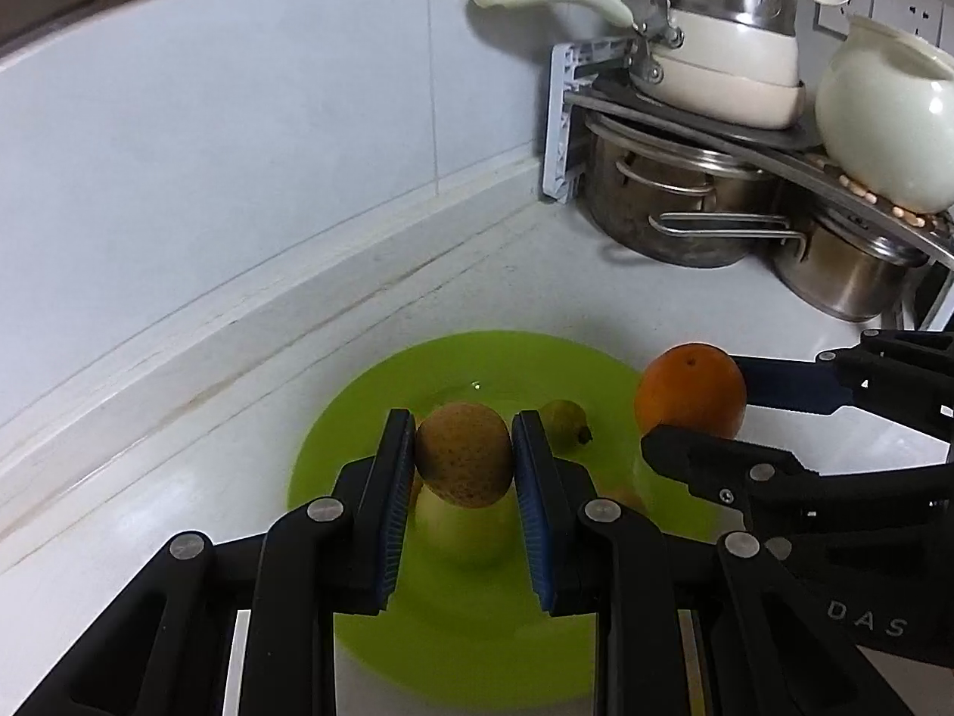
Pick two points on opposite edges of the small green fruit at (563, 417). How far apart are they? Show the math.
Physical size ≈ 2.7 cm
Endpoints: (556, 399), (574, 446)
Size in the image = sqrt((574 - 556)^2 + (446 - 399)^2) = 50 px
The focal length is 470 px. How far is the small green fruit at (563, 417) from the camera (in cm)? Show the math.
Depth = focal length * physical size / size in the image = 470 * 2.7 / 50 = 25.4 cm
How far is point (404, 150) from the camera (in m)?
0.338
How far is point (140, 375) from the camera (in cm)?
23.9
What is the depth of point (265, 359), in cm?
30.8
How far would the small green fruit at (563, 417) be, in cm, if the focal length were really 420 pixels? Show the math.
Depth = focal length * physical size / size in the image = 420 * 2.7 / 50 = 22.7 cm
